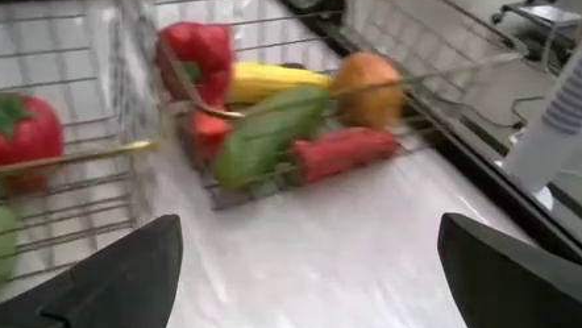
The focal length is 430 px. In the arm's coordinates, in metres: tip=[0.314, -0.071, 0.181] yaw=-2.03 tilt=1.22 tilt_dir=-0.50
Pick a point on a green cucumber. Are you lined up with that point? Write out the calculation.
Green cucumber: at (269, 132)
Going straight down, the gripper lands: below the picture
Error right in the picture ~ 0.002 m
Error up in the picture ~ 0.226 m
Picture right, in the arm's axes = (cos(yaw), sin(yaw)) = (cos(-2.03), sin(-2.03)) = (-0.443, -0.896)
Picture up, in the arm's axes = (-sin(yaw), cos(yaw)) = (0.896, -0.443)
Move = error right * picture right + error up * picture up = 0.002 * (-0.443, -0.896) + 0.226 * (0.896, -0.443) = (0.202, -0.102) m
New position = tip + move = (0.314, -0.071) + (0.202, -0.102) = (0.516, -0.173) m
Distance to move = sqrt(0.202**2 + (-0.102)**2) = 0.226 m
Lined up (within 0.02 m)? 0.226 >= 0.02, so no
